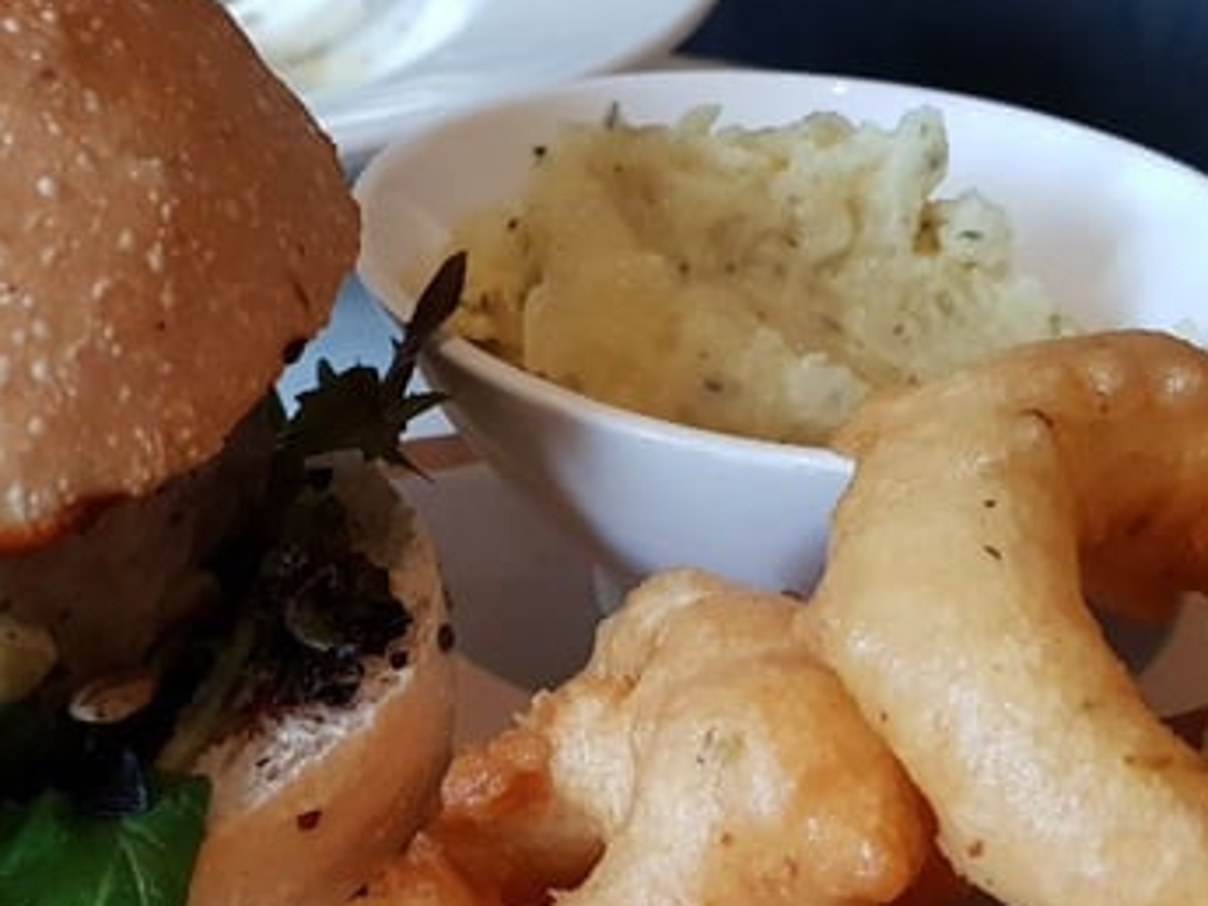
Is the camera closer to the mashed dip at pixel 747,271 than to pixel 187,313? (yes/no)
no
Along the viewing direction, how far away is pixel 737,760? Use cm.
31.8 cm
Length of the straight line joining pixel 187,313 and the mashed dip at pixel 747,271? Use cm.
9.3 cm
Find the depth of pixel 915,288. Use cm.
39.6 cm
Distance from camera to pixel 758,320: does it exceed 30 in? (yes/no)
no
